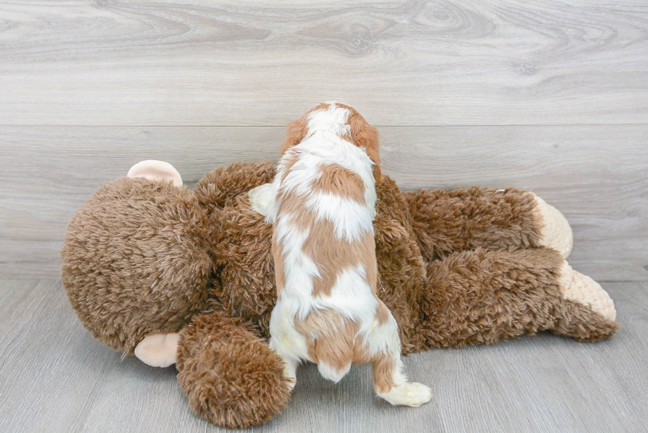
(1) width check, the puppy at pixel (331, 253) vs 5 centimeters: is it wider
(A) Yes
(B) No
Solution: (A)
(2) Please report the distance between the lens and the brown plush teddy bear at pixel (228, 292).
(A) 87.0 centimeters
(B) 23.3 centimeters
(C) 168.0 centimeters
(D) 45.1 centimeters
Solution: (A)
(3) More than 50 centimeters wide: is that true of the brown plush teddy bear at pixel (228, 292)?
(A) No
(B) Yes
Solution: (A)
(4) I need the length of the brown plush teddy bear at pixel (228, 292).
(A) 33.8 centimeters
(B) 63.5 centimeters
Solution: (B)
